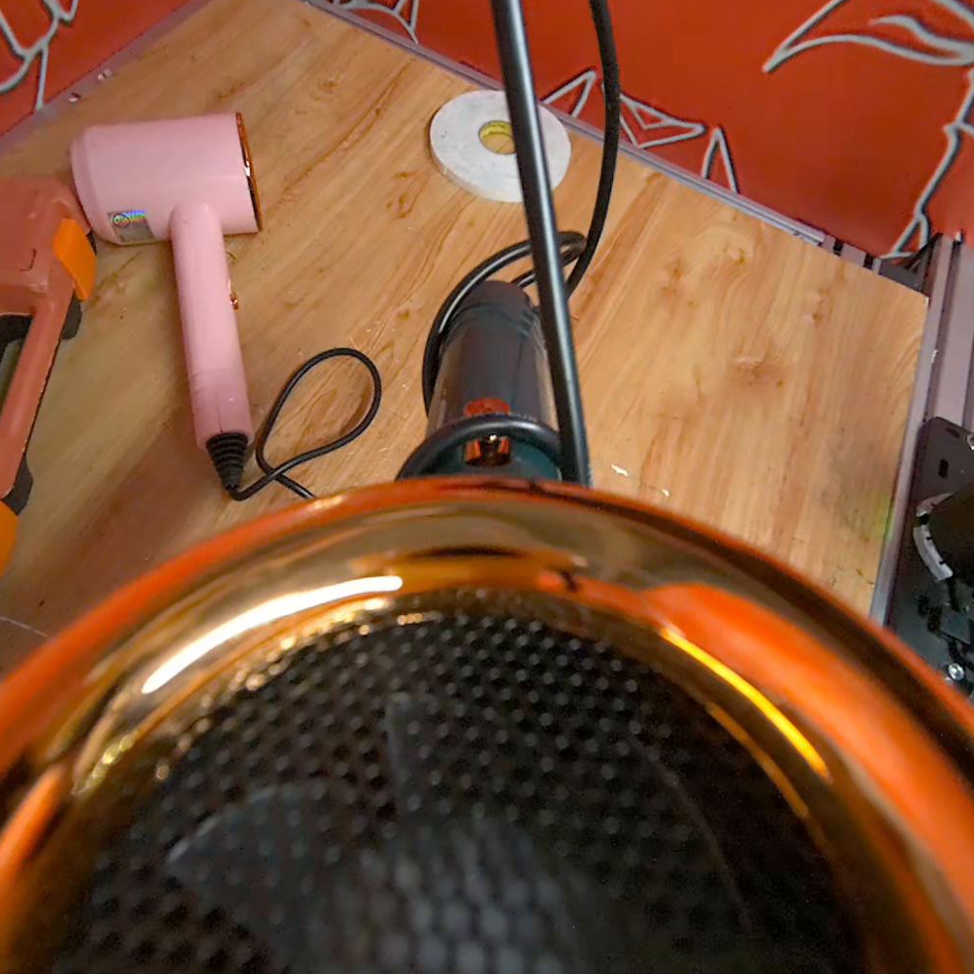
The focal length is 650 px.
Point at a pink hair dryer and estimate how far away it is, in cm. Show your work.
Location: (160, 178)
Opposite edges: (153, 122), (220, 475)
Size in the image = sqrt((220 - 153)^2 + (475 - 122)^2) = 359 px
Physical size: about 23.0 cm
Depth = focal length * physical size / size in the image = 650 * 23.0 / 359 = 41.6 cm
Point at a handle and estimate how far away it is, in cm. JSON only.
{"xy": [212, 342], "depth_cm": 41.4}
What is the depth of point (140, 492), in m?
0.399
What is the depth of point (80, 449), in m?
0.405
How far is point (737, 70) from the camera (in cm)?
58.9
